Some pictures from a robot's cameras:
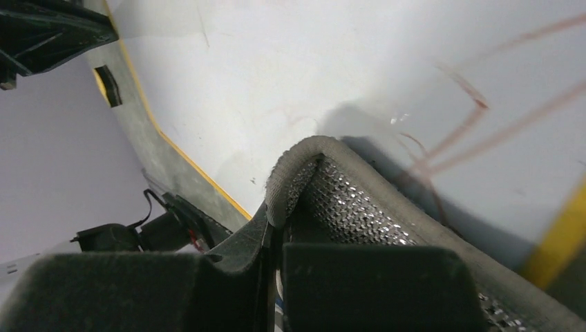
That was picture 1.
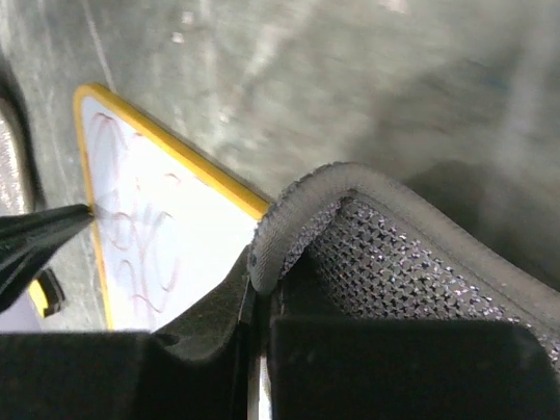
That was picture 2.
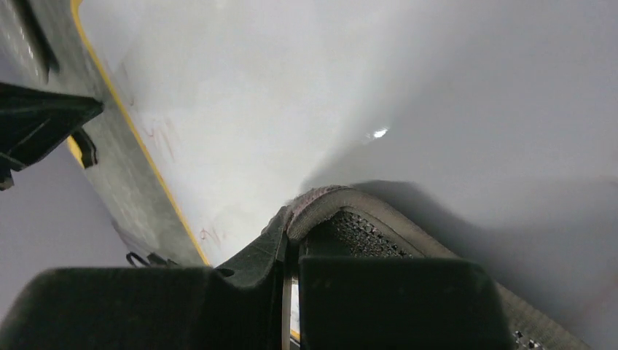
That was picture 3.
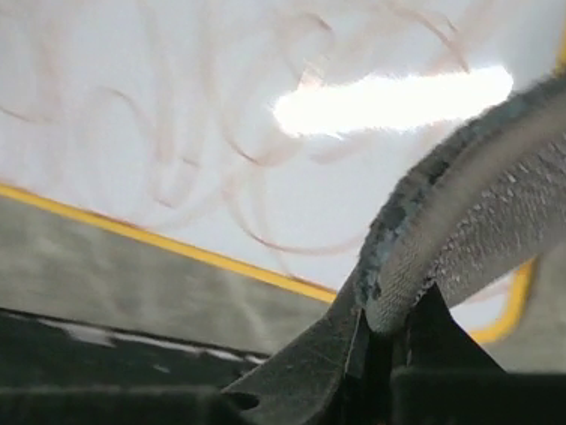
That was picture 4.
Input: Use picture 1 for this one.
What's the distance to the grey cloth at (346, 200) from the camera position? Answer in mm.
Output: 102
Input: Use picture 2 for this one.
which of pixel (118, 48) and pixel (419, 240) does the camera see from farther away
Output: pixel (118, 48)
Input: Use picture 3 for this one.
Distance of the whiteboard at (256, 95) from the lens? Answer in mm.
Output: 141
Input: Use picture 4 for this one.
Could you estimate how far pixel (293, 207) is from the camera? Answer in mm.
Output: 254
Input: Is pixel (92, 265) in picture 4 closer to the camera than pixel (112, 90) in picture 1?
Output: yes
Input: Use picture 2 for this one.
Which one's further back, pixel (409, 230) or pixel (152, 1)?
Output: pixel (152, 1)
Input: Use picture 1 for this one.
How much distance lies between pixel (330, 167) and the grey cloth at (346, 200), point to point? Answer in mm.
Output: 13
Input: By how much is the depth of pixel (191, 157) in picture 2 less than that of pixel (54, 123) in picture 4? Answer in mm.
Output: 114
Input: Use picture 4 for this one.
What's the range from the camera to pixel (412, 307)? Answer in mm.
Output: 109
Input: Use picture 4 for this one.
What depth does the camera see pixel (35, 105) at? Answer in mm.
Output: 299
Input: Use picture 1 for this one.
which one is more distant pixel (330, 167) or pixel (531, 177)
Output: pixel (330, 167)
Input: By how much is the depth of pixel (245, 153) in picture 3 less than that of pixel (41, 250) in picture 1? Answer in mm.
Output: 430
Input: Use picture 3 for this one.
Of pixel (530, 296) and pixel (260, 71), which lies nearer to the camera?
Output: pixel (530, 296)
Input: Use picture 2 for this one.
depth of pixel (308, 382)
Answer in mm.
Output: 31
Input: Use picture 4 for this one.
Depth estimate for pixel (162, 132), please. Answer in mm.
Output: 269
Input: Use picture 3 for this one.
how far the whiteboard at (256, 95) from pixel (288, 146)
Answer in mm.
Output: 27
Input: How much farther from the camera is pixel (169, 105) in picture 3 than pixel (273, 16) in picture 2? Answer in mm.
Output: 73
